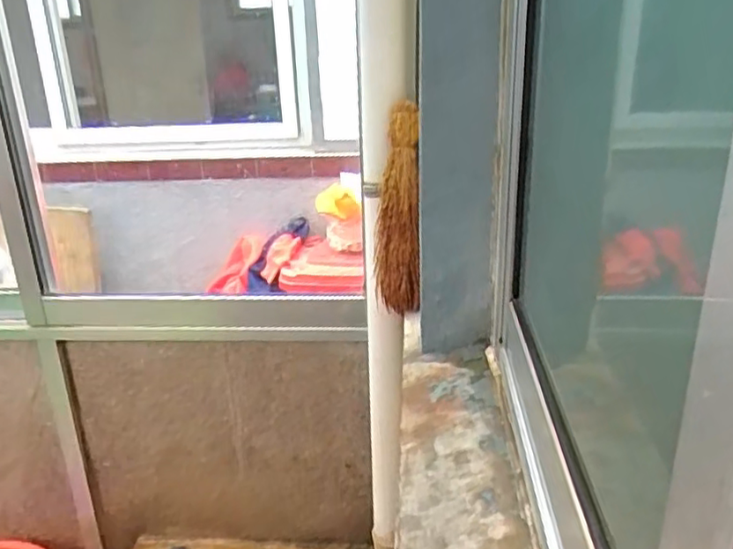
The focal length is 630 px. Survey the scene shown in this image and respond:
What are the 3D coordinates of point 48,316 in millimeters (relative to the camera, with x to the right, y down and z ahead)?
(-682, 91, 1357)

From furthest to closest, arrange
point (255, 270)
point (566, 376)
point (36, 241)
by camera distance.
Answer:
point (255, 270)
point (36, 241)
point (566, 376)

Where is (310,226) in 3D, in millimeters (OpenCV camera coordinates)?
(-187, -159, 2118)

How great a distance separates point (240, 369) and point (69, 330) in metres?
0.379

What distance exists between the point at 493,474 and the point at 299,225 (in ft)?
5.275

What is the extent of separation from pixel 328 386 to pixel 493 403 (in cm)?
66.8

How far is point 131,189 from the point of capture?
2.278m

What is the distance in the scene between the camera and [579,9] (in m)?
0.608

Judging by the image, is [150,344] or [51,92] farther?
[51,92]

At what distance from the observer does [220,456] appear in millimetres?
1457

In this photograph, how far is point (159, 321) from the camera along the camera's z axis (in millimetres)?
1343

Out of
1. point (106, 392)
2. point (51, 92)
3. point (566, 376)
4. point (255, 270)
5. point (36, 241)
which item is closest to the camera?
point (566, 376)

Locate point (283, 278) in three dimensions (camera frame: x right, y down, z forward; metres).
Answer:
(-0.267, 0.014, 2.032)

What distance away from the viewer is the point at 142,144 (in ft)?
7.582

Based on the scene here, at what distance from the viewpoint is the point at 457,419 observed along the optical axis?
28.31 inches

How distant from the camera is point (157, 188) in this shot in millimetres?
2326

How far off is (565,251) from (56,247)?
6.960 ft

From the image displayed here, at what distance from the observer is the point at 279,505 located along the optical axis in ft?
4.852

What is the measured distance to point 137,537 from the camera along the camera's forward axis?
1.516 meters

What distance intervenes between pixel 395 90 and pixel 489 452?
1.955 ft

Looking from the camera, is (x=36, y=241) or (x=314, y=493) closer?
(x=36, y=241)

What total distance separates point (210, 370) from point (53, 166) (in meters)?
1.595

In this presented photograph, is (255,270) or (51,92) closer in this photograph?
(255,270)
